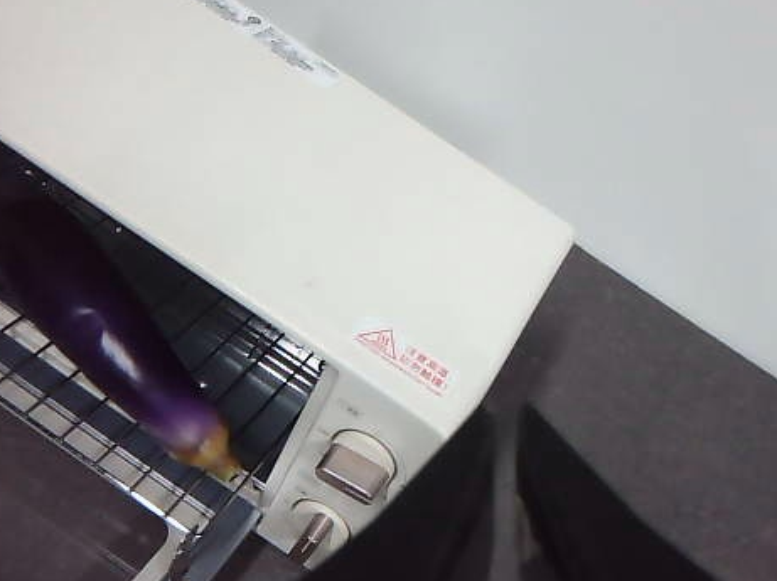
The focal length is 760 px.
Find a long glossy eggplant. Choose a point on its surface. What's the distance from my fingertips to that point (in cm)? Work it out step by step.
Where the fingertips would meet: at (506, 429), depth ≈ 12.3 cm
Long glossy eggplant: at (54, 266), depth ≈ 41.3 cm
Forward = object depth - fingertip depth = 41.3 - 12.3 = 29.0 cm
Right of the fingertips ≈ -24.2 cm
Down from the fingertips ≈ -1.9 cm
Total distance = sqrt(forward^2 + right^2 + down^2) = sqrt(29.0^2 + (-24.2)^2 + (-1.9)^2) = 37.8 cm
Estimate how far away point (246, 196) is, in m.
0.40
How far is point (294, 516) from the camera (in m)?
0.43
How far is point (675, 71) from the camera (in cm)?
71.0
